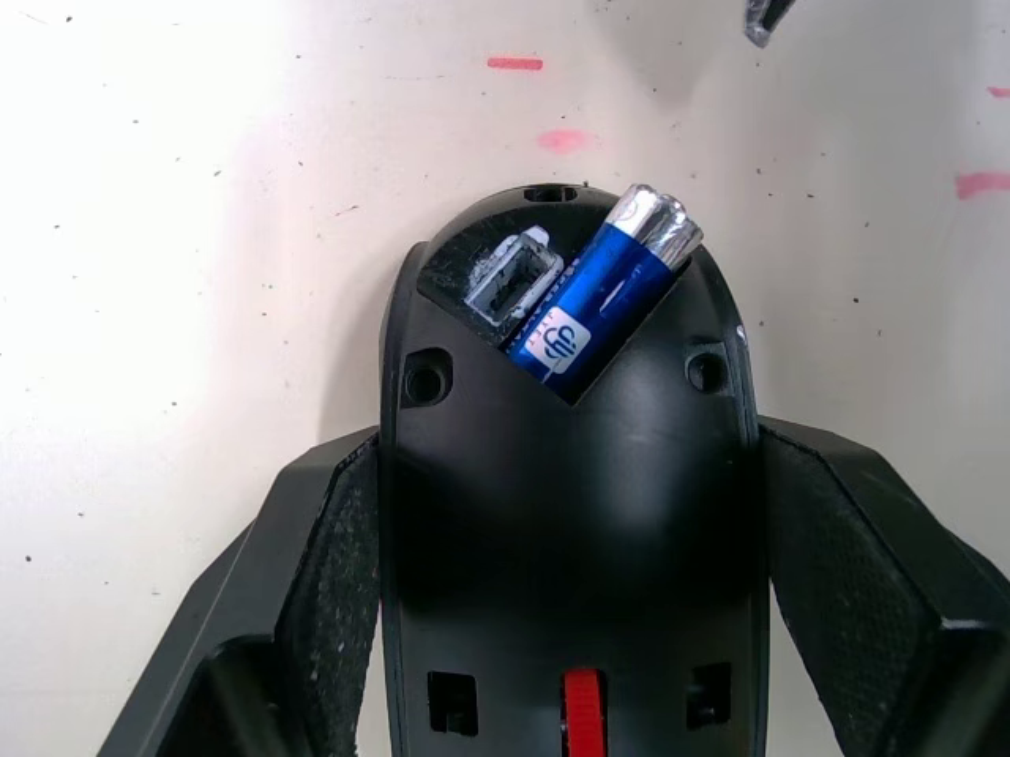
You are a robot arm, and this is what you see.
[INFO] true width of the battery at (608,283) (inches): 0.5
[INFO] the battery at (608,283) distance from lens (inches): 3.3
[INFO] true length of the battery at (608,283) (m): 0.031
